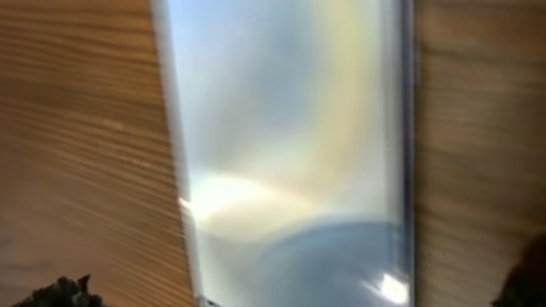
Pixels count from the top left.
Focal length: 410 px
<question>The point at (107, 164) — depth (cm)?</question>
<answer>The point at (107, 164) sits 17.2 cm from the camera.</answer>
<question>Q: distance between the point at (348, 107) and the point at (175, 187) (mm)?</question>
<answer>The point at (175, 187) lies at a distance from the point at (348, 107) of about 76 mm.</answer>
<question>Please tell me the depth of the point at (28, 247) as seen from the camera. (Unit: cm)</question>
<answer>In this image, the depth of the point at (28, 247) is roughly 23.1 cm.</answer>
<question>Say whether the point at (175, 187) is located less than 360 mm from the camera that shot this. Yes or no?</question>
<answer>yes</answer>
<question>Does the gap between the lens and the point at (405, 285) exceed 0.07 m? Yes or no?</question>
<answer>yes</answer>
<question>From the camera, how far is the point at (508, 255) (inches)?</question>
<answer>Along the camera's viewing axis, the point at (508, 255) is 3.6 in out.</answer>
